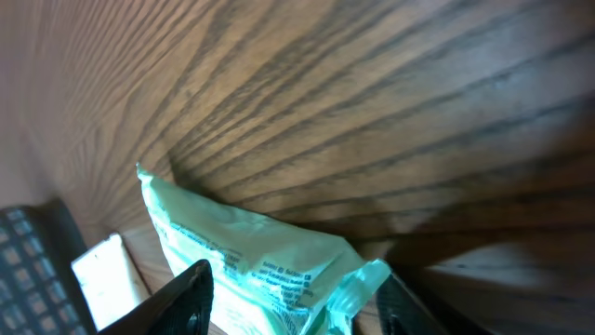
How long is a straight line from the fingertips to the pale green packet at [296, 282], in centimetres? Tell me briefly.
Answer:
The pale green packet at [296, 282] sits 0.2 centimetres from the gripper's fingertips.
